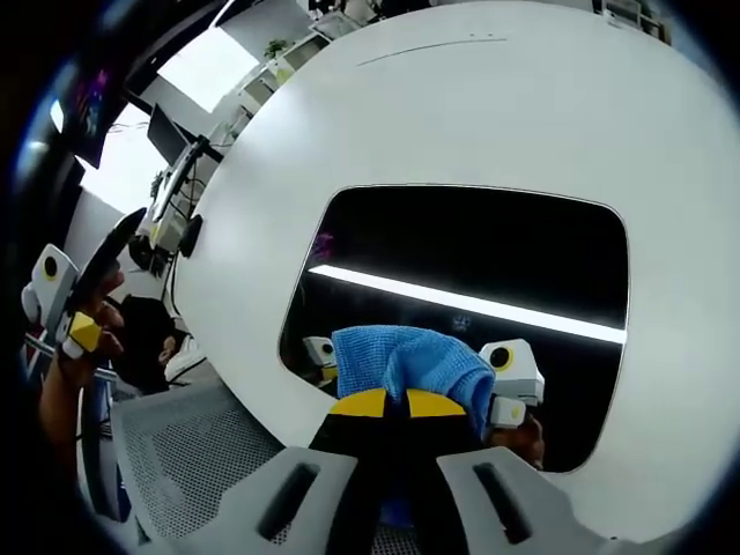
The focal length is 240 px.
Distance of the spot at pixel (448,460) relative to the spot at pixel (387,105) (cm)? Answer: 32.0
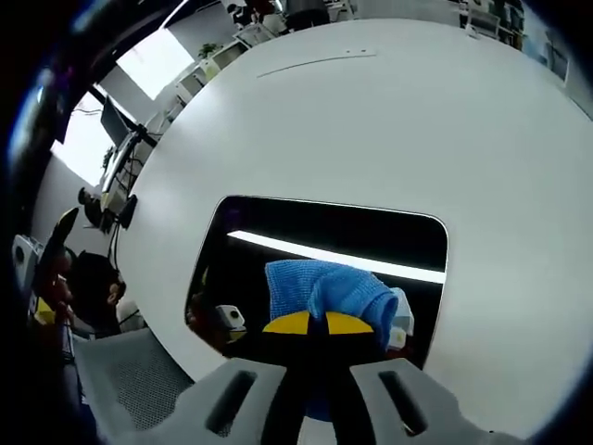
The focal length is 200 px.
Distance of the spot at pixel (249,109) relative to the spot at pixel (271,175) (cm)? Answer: 19.1
